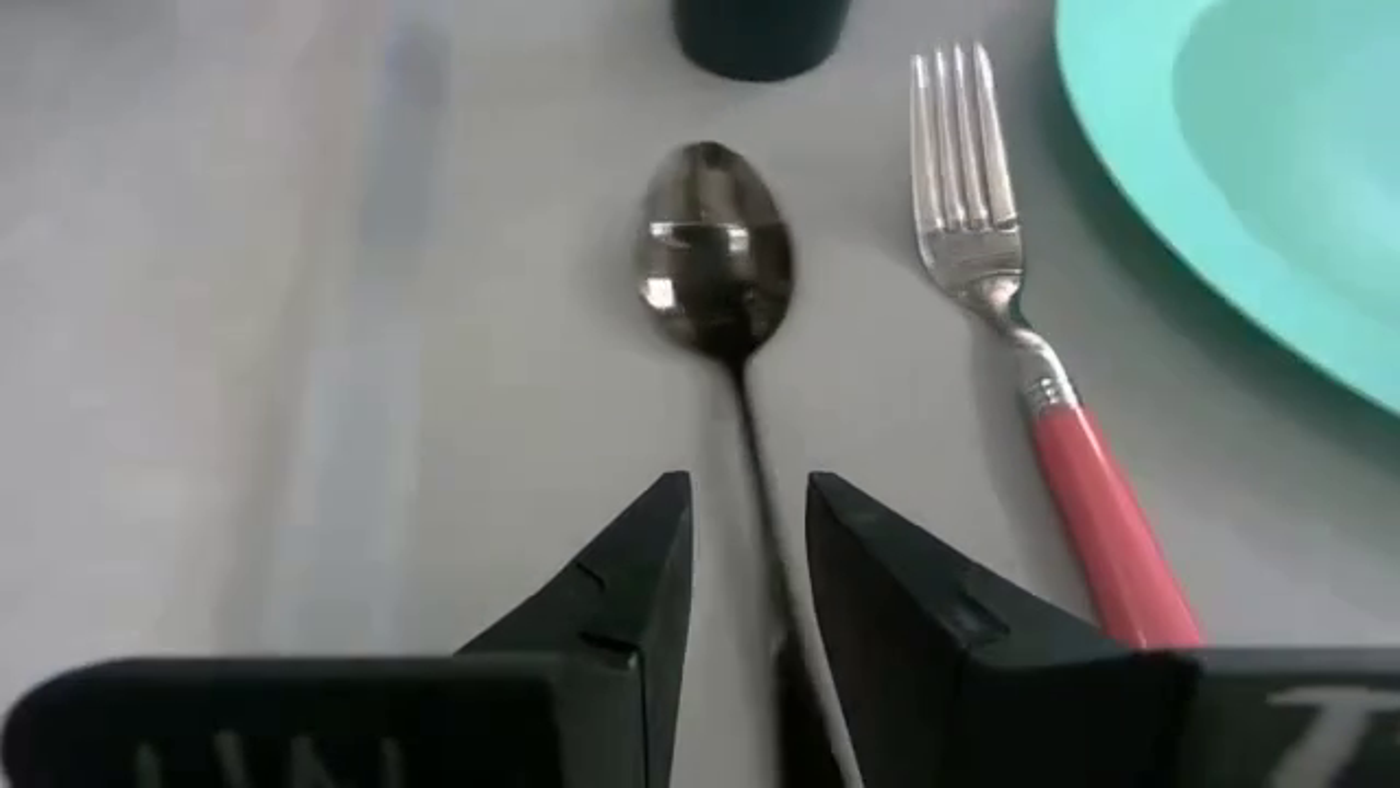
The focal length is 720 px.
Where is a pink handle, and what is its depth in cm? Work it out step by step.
Location: (1145, 611)
Edge pixels: (1077, 549), (1144, 517)
Size in pixels = √((1144 − 1077)² + (549 − 517)²) = 74 px
True size ≈ 1.5 cm
Distance = focal length × true size ÷ size in pixels = 720 × 1.5 ÷ 74 = 14.6 cm
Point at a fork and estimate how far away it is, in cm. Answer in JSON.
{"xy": [965, 204], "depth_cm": 19.3}
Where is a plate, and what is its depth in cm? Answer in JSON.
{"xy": [1232, 90], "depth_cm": 22.1}
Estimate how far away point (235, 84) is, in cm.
23.8
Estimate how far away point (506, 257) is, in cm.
19.9
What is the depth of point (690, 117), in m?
0.224
